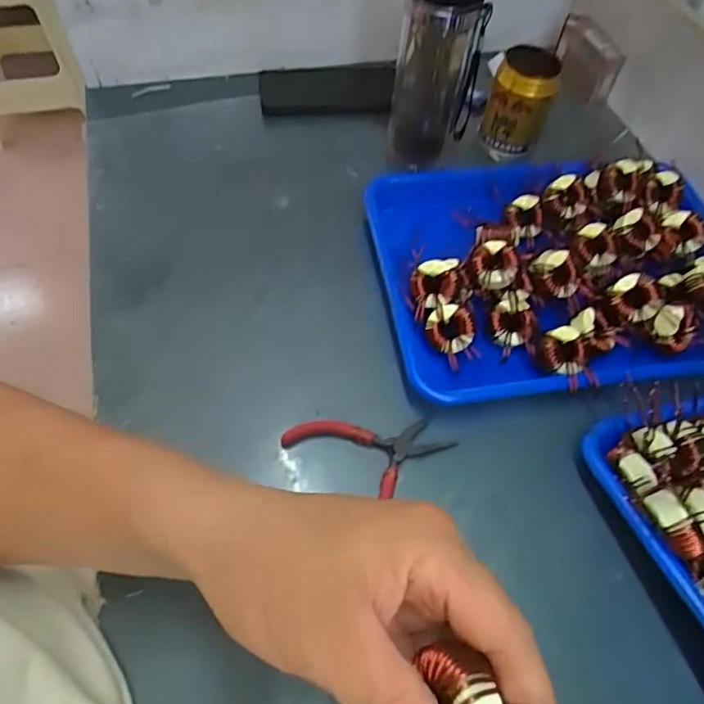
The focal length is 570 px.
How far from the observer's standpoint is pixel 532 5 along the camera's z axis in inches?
26.95

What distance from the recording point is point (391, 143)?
23.75 inches

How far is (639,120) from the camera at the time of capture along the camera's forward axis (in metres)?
0.68

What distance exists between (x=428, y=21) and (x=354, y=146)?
0.16 metres

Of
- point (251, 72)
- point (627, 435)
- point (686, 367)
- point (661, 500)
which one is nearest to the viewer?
point (661, 500)

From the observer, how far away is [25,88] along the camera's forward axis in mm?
1769

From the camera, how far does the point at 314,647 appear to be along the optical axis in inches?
7.40

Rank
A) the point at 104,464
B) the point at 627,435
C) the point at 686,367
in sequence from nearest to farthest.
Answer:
the point at 104,464 → the point at 627,435 → the point at 686,367

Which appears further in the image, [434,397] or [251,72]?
[251,72]

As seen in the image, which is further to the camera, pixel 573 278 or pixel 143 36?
pixel 143 36

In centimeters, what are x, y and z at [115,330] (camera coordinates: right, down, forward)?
(-19.7, -1.8, 47.2)

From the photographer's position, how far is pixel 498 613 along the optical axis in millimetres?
195

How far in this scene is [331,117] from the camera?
0.65m

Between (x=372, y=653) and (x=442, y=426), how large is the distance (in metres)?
0.25

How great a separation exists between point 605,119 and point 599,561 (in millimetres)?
526

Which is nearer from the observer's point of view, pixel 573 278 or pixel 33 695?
pixel 33 695

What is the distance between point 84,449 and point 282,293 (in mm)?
268

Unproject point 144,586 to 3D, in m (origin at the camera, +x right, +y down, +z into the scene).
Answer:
(-0.131, 0.149, 0.358)

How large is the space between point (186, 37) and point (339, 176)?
0.806ft

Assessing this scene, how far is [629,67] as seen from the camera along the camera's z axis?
667 millimetres

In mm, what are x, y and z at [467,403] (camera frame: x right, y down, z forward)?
(88, 39, 428)

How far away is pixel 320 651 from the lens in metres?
0.19

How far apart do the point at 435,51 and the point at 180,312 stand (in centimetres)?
32.0
